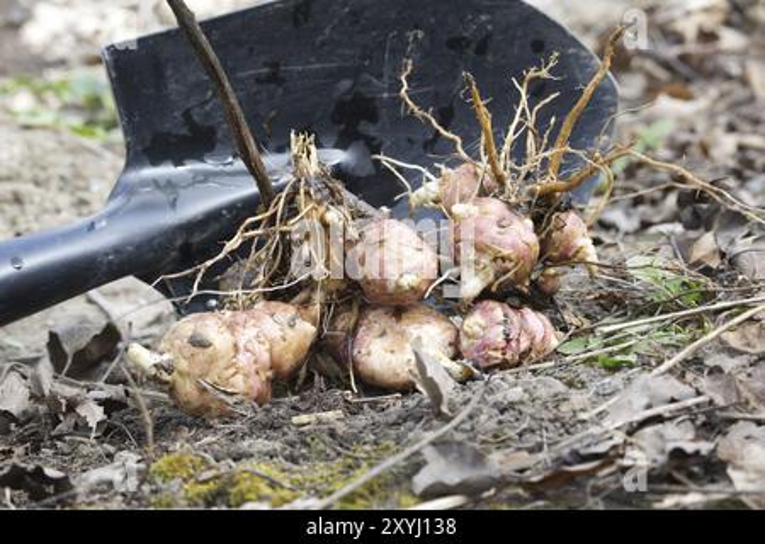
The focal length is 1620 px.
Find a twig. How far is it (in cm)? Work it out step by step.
Location: (402, 454)
Edge pixels: (315, 509), (488, 381)
Size in pixels = √((488 - 315)² + (509 - 381)²) = 215 px
Actual size ≈ 9.6 cm
Depth = focal length · actual size / size in pixels = 1620 · 9.6 / 215 = 72.3 cm
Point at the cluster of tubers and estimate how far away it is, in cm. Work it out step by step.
Location: (390, 276)
Edge pixels: (148, 374), (617, 153)
Size in pixels = √((617 - 148)² + (374 - 153)²) = 518 px
Actual size ≈ 27.3 cm
Depth = focal length · actual size / size in pixels = 1620 · 27.3 / 518 = 85.4 cm
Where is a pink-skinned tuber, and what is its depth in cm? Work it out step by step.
Location: (230, 356)
Edge pixels: (152, 376), (315, 330)
Size in pixels = √((315 - 152)² + (376 - 330)²) = 169 px
Actual size ≈ 8.7 cm
Depth = focal length · actual size / size in pixels = 1620 · 8.7 / 169 = 83.4 cm
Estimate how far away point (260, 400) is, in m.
0.839
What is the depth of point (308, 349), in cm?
86.4
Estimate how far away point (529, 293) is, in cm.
89.9
